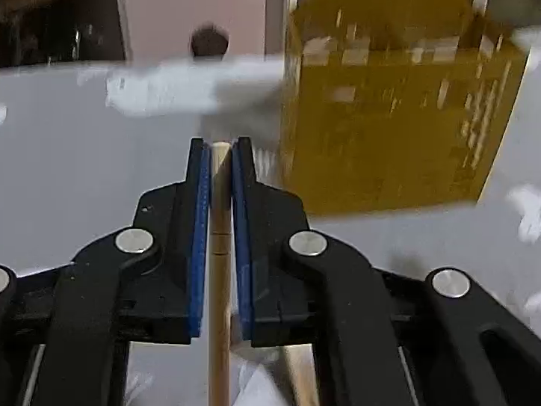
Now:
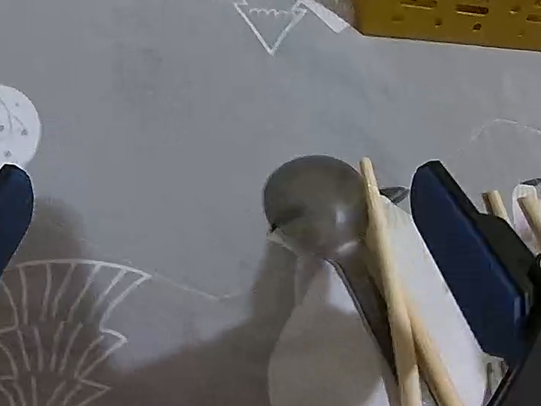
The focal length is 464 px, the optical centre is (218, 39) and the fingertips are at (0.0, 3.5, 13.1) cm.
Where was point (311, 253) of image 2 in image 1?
[250, 362]
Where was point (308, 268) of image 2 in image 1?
[249, 370]
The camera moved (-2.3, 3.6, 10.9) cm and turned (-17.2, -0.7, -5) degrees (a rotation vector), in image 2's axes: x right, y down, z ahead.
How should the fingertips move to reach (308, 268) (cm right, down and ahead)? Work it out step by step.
Match in image 1: (249, 370)
Lens distortion: too large to triangulate
Depth: about 13.6 cm
Right of the camera: about 2.9 cm
Down from the camera: about 7.5 cm
Offset = (right, down, depth) - fingertips = (2.9, 7.5, 13.6) - (0.0, 3.5, 13.1) = (2.9, 4.0, 0.5) cm
Would closing now pinch that exact spot? no
